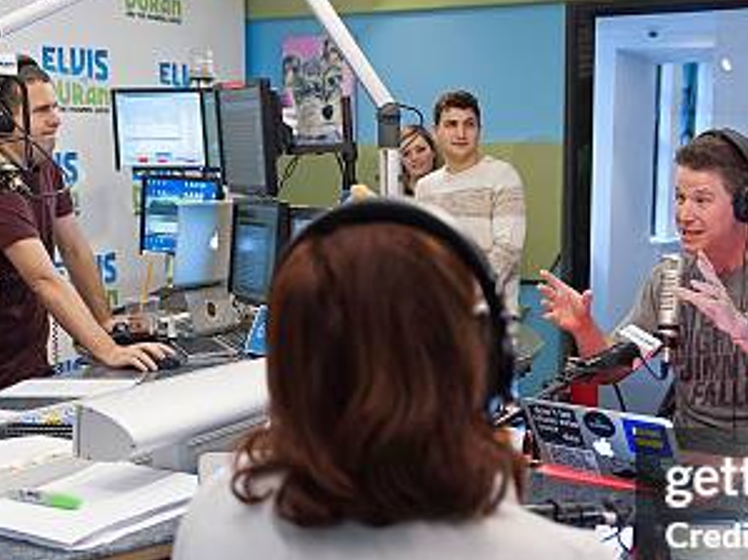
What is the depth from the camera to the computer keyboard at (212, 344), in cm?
321.1
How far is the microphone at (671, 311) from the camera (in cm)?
192.7
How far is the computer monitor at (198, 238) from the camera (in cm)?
356.4
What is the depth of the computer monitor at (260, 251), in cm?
334.2
